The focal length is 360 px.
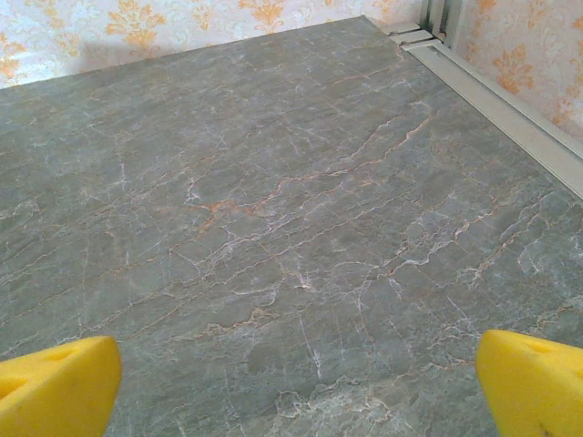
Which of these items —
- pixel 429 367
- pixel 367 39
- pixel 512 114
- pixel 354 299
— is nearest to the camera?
pixel 429 367

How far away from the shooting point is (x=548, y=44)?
0.32 meters

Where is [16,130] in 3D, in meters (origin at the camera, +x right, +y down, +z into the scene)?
(-0.249, -0.076, 0.316)

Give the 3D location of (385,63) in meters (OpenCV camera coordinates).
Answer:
(0.088, -0.147, 0.343)

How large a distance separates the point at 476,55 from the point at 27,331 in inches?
19.05

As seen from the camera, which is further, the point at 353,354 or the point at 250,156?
the point at 250,156

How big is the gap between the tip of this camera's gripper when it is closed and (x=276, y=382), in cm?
7.2

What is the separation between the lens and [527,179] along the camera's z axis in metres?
0.22

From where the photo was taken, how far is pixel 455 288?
17.8 centimetres

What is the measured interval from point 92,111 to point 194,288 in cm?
23.3

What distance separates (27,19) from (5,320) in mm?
313

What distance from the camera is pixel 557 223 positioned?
0.20 m

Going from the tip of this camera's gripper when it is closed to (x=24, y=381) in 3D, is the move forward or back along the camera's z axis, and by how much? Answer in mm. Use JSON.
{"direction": "back", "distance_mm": 24}

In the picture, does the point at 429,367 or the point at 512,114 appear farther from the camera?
the point at 512,114

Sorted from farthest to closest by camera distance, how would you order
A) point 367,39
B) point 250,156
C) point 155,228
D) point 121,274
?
point 367,39, point 250,156, point 155,228, point 121,274

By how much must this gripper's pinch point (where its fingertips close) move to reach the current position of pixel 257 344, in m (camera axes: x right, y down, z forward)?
(-0.018, 0.025, 0.073)

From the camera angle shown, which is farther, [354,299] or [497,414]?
[354,299]

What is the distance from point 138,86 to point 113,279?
0.23 metres

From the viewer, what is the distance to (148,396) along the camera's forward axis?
0.15 meters

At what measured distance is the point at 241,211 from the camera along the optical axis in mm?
223

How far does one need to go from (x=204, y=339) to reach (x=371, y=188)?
0.438 feet

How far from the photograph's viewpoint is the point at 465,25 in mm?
418

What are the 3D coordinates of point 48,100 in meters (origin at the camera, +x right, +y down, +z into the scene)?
(-0.245, -0.114, 0.350)

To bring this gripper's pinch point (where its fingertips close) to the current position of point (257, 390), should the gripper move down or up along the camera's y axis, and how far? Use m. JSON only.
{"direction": "down", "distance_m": 0.040}

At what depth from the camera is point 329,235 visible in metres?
0.21

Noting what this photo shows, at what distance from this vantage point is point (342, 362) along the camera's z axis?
0.519ft

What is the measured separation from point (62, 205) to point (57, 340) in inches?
4.10
